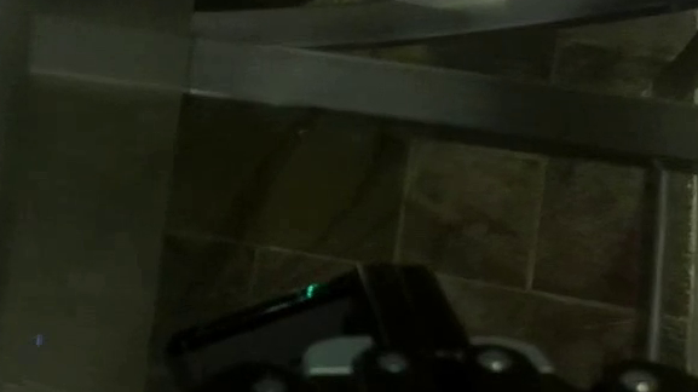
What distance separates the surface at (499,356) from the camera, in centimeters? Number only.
13

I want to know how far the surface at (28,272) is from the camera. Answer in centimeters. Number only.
20

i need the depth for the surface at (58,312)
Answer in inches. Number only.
8

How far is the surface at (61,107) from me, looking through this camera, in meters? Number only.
0.21

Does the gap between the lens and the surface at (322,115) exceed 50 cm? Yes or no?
No

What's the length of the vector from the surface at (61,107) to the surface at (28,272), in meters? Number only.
0.04

